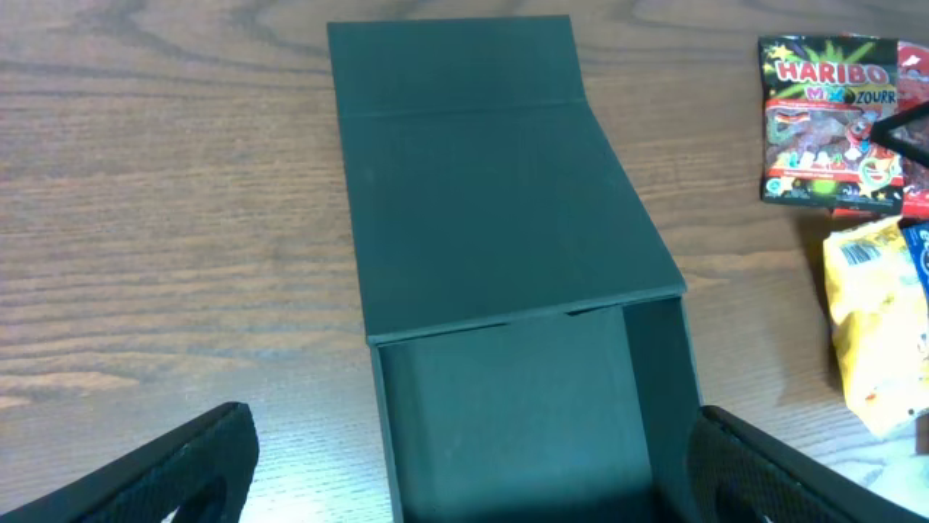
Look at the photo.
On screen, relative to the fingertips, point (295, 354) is higher.
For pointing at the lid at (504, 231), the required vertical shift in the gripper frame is down.
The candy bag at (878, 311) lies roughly 42.8 cm from the fingertips.
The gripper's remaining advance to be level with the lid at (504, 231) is 20.9 cm.
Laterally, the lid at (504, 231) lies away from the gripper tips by 2.4 cm right.
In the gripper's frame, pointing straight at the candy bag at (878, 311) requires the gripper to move down.
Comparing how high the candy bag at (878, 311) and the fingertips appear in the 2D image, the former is higher.
